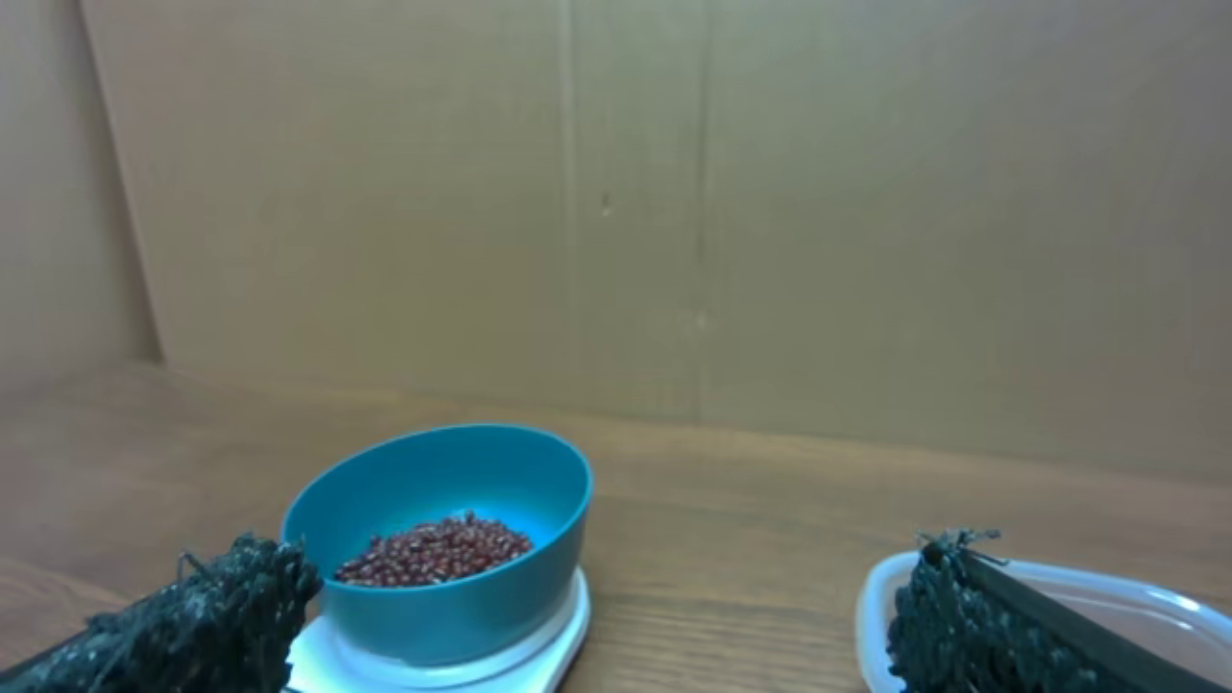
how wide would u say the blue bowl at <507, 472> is 14.9 cm wide.
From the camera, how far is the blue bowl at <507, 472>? Estimated at 41.9 cm.
